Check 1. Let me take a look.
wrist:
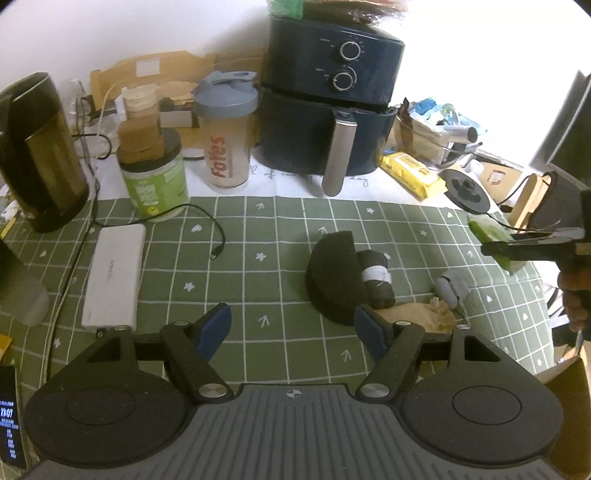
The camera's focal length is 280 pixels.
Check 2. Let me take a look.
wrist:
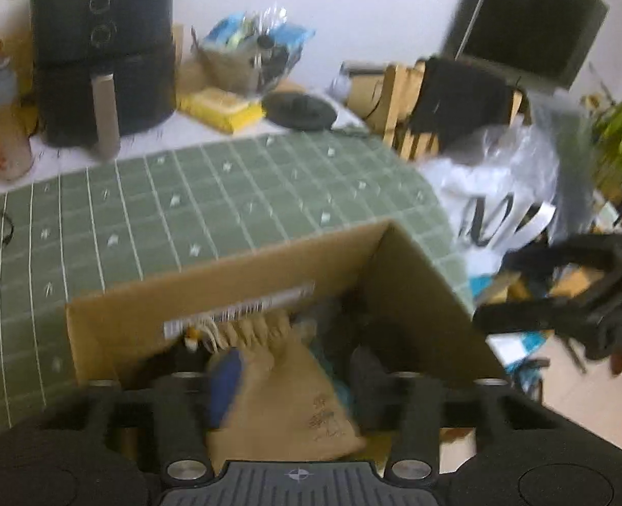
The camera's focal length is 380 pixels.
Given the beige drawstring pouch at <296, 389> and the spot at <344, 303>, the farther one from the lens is the spot at <344, 303>.
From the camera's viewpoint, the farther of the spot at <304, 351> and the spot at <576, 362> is the spot at <576, 362>.
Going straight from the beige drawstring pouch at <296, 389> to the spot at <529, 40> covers 1.573 m.
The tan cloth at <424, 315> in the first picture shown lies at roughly 0.334 m from the camera.
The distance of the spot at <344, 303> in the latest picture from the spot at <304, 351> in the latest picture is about 0.099 m.
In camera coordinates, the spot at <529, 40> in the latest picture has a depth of 1.147 m.
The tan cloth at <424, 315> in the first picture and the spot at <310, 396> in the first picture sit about 0.333 m from each other.
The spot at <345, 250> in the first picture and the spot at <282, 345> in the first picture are 0.145 m apart.
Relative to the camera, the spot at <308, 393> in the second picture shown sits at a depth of 0.238 m.
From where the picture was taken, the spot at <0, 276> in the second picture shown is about 0.364 m away.
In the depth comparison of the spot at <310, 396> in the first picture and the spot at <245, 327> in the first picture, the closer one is the spot at <310, 396> in the first picture.
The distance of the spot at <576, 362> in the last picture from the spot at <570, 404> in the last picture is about 0.234 m.
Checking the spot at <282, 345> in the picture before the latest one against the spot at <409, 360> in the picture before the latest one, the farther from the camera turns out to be the spot at <282, 345> in the picture before the latest one.
